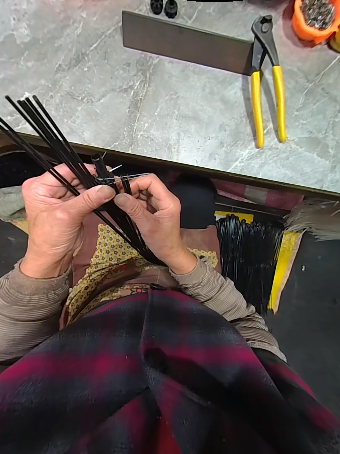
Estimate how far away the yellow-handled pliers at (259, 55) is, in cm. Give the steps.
Edges: (270, 15), (279, 141)
True size across the view ≈ 19.6 cm
Size in the image = √((279 − 270)² + (141 − 15)²) = 126 px
Focal length ≈ 190 px
Distance from the camera = focal length × true size ÷ size in the image = 190 × 19.6 ÷ 126 = 29.6 cm
